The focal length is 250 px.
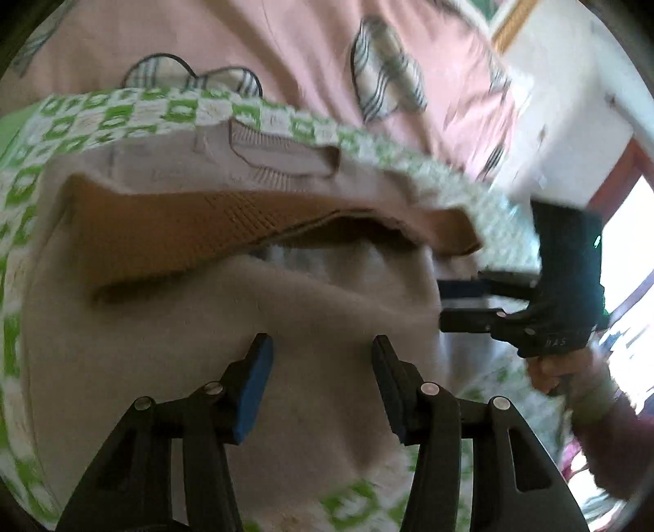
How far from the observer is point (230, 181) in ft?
0.626

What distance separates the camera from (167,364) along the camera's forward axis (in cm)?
10.1

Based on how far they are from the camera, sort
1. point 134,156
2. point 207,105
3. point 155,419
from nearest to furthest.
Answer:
point 155,419, point 134,156, point 207,105

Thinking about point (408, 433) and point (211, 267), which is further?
point (211, 267)

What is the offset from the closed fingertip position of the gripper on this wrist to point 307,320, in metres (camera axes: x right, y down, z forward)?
(-0.007, -0.010, 0.006)

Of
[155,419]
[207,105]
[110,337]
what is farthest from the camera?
[207,105]

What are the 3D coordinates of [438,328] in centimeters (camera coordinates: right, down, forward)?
(8.9, 4.0, 17.5)

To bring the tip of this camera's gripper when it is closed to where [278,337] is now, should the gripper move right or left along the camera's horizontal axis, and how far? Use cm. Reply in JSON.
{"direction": "left", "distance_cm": 2.3}

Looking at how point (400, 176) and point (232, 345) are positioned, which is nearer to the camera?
point (232, 345)

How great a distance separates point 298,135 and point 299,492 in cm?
34.8

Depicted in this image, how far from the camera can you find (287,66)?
254mm

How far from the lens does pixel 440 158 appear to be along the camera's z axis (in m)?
0.522

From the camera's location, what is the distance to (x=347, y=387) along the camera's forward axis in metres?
0.128

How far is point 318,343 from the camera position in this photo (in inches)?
5.27

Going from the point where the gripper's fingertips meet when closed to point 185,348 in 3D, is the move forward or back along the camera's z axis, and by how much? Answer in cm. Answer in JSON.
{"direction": "back", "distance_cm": 2.2}

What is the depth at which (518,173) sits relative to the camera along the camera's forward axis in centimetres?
112.2

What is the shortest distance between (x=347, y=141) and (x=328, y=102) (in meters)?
0.078

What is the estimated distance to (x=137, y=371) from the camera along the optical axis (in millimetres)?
93

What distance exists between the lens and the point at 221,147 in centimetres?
20.2

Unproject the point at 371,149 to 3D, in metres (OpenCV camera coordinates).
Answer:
(0.082, -0.206, 0.373)

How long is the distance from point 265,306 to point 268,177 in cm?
13.7

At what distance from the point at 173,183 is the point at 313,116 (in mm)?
255

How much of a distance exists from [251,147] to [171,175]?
9.6 centimetres

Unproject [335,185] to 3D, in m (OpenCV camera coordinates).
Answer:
(0.015, -0.098, 0.263)

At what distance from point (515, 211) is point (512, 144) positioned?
3.039 ft

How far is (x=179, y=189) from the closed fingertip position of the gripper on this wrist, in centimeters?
14.8

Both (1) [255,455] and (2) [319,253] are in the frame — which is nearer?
(1) [255,455]
